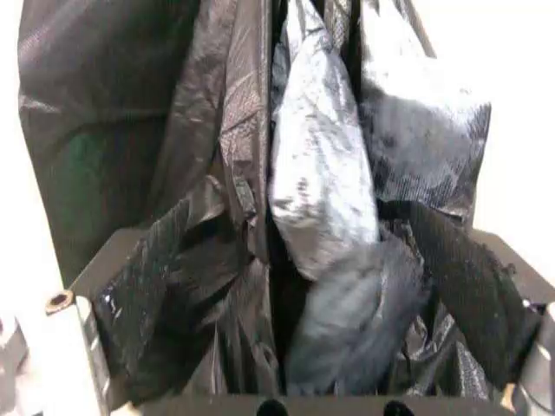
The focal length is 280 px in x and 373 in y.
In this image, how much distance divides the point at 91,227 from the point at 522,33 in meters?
0.429

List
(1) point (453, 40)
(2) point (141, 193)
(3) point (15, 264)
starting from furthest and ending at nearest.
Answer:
(1) point (453, 40) → (3) point (15, 264) → (2) point (141, 193)

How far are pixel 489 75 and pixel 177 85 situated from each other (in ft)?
1.104

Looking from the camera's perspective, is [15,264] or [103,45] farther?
[15,264]

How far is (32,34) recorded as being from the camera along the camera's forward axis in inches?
5.17

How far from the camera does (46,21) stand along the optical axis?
0.131 m

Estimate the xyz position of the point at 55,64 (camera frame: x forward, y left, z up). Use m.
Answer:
(0.132, 0.105, 0.052)

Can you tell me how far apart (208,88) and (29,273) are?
195 millimetres

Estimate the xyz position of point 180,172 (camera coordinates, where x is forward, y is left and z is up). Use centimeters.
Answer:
(15.8, 5.4, 1.6)

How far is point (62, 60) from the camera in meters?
0.133

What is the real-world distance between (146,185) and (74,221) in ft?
0.133

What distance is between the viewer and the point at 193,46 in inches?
6.08

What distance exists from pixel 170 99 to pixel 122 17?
0.036 metres

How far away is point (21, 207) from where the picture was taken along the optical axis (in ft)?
0.661

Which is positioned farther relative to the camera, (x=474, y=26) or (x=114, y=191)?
(x=474, y=26)

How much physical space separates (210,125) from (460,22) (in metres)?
0.266

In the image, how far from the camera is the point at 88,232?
16.2 cm

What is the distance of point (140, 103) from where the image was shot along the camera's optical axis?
0.501ft

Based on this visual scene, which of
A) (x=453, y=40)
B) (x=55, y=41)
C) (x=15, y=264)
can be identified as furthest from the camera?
(x=453, y=40)

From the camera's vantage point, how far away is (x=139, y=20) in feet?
0.459

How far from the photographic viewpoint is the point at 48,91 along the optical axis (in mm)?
134

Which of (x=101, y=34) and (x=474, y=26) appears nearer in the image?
(x=101, y=34)

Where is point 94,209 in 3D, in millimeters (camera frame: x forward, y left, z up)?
(159, 104, 0)
